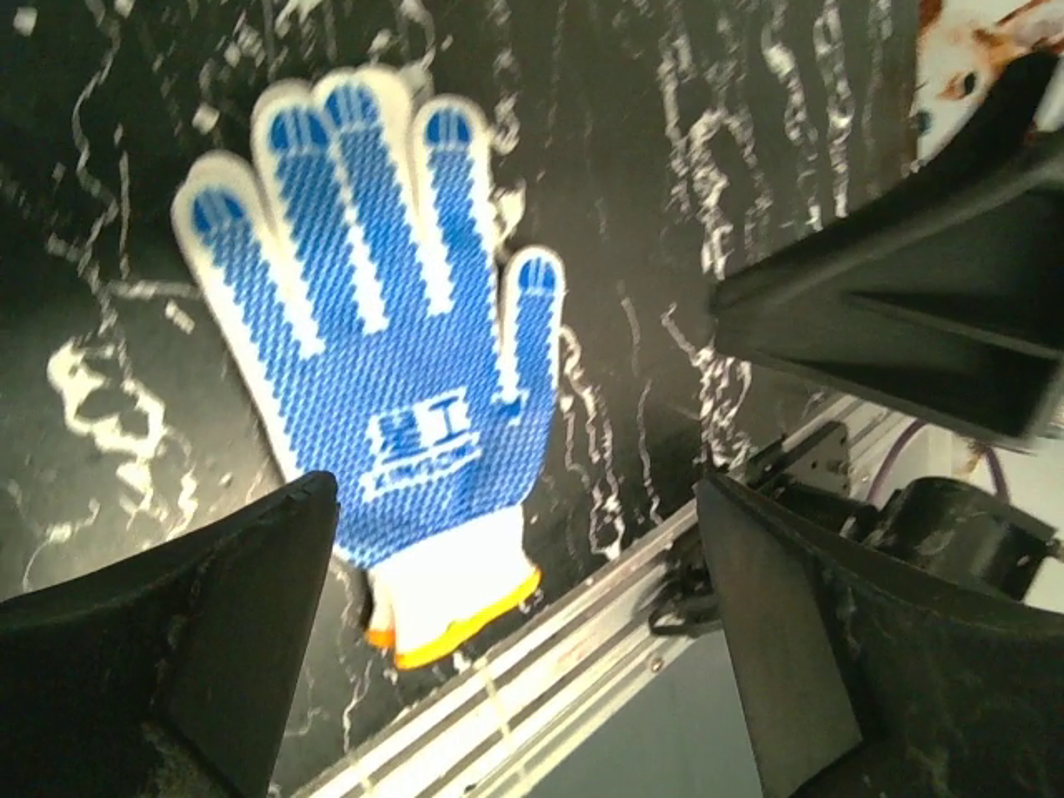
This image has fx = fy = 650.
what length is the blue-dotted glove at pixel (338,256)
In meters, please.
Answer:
Probably 0.225 meters.
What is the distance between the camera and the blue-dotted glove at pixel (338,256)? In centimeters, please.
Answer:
About 23.2 centimeters from the camera.
